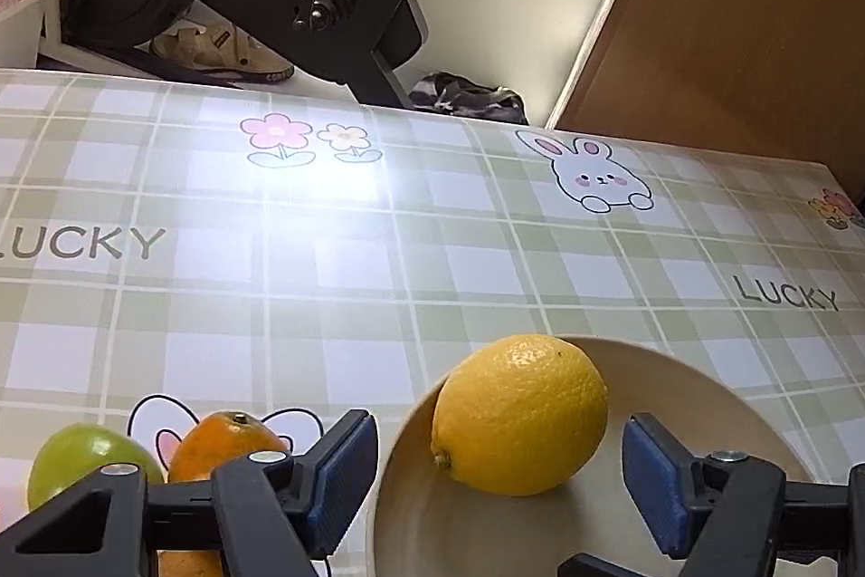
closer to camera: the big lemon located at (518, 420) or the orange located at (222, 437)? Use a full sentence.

Between the big lemon located at (518, 420) and the orange located at (222, 437), the one more in the foreground is the orange.

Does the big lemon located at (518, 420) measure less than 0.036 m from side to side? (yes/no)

no

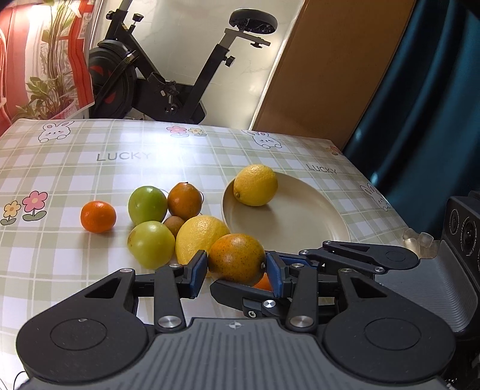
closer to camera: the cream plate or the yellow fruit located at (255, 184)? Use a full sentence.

Between the cream plate and the yellow fruit located at (255, 184), the one more in the foreground is the yellow fruit.

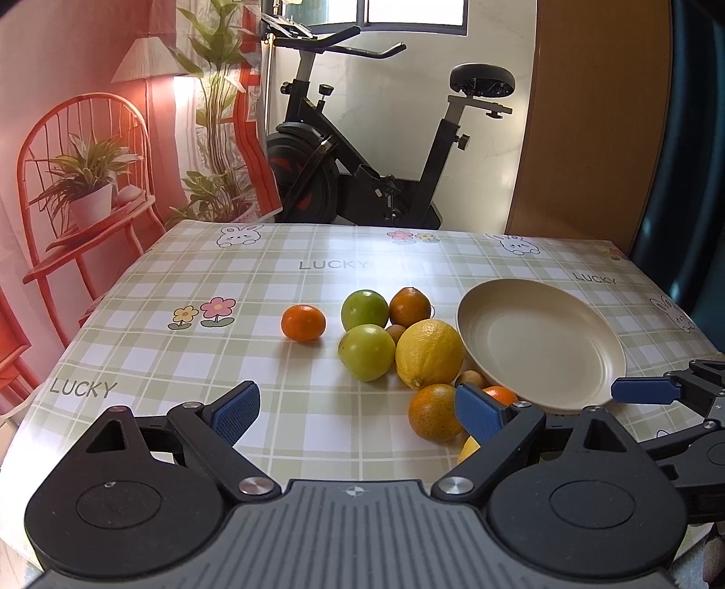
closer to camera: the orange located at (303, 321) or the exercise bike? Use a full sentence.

Between the orange located at (303, 321) and the exercise bike, the one more in the foreground is the orange.

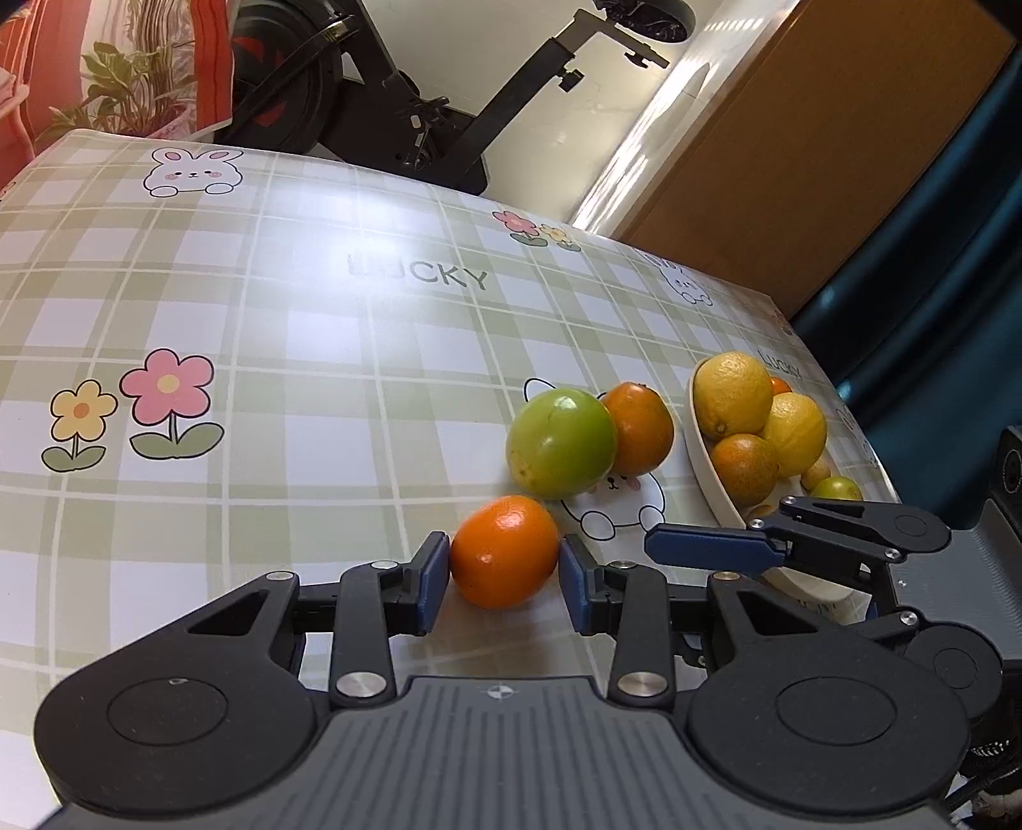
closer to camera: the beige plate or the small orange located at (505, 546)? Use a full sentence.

Between the beige plate and the small orange located at (505, 546), the one more in the foreground is the small orange.

